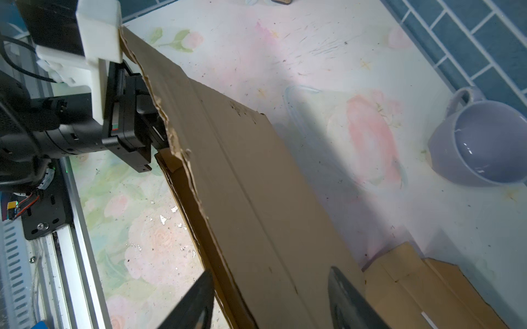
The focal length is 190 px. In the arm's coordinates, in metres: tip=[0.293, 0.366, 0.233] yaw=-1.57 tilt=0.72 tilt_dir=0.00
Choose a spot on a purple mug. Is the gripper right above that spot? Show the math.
Purple mug: at (482, 142)
Going straight down, the gripper lands at: (266, 271)
Error right in the picture ≈ 0.361 m
Error up in the picture ≈ 0.146 m
Picture right, in the arm's axes = (cos(yaw), sin(yaw)) = (cos(-1.57), sin(-1.57)) = (0.001, -1.000)
Picture up, in the arm's axes = (-sin(yaw), cos(yaw)) = (1.000, 0.001)
Move = error right × picture right + error up × picture up = 0.361 × (0.001, -1.000) + 0.146 × (1.000, 0.001) = (0.146, -0.361) m
New position = tip + move = (0.293, 0.366) + (0.146, -0.361) = (0.439, 0.005) m
Length of the move = √(0.146² + (-0.361)²) = 0.389 m
Lined up (within 0.02 m)? 0.389 ≥ 0.02, so no
